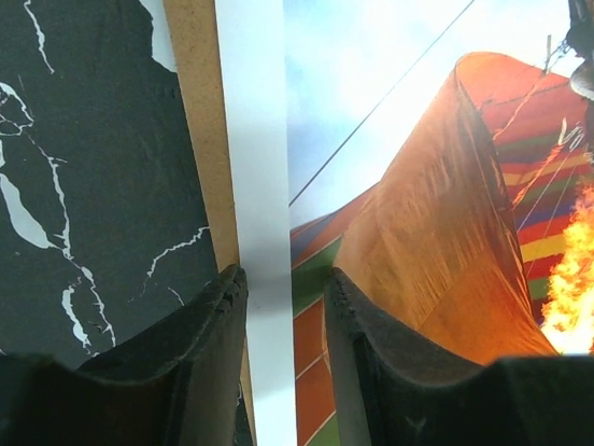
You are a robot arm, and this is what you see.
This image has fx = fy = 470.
Distance, the surface at [430, 181] to the surface at [116, 168] (centimeters)? 9.2 centimeters
Between the surface at [430, 181] and the surface at [192, 395], which is nearer the lens? the surface at [192, 395]
So how far away from us is the surface at [116, 168] in this picture (centimeters)? 13.5 centimeters
Is it the surface at [191, 55] or the surface at [135, 220] that's farther from the camera? the surface at [135, 220]
I want to know how far the surface at [514, 44] is from the camera. Measure in centimeters. 11.8 centimeters
Can you estimate how far the surface at [514, 44] is from the surface at [191, 55] (centimeters)? 8.3 centimeters
What is the direct line distance between the surface at [192, 395] and the surface at [23, 143] (centimeters)? 10.0 centimeters
I'd like the distance from the camera to the surface at [23, 143]. Measure in centimeters. 13.0 centimeters
